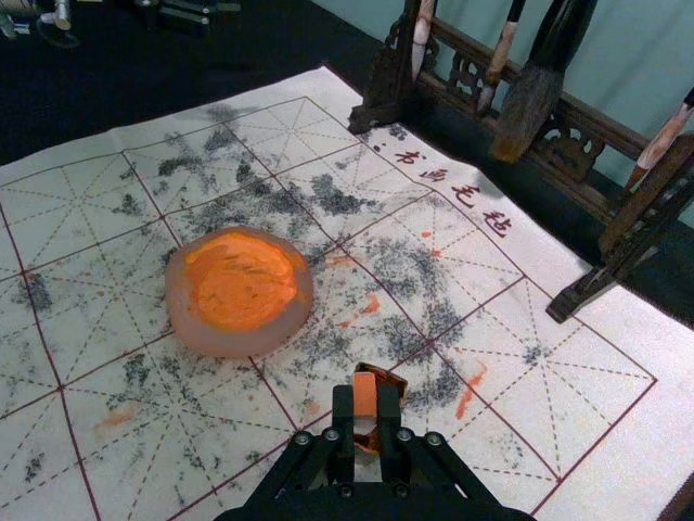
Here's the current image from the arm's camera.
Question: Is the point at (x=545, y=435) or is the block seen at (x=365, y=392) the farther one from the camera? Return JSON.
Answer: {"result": "point at (x=545, y=435)"}

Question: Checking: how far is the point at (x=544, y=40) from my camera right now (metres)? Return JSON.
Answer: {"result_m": 0.246}

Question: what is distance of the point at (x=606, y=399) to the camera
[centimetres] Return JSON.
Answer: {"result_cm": 25.0}

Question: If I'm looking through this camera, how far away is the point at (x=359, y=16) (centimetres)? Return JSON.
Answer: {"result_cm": 57.3}

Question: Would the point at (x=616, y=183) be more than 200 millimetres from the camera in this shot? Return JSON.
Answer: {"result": true}

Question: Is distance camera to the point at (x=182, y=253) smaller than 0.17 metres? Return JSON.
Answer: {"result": false}

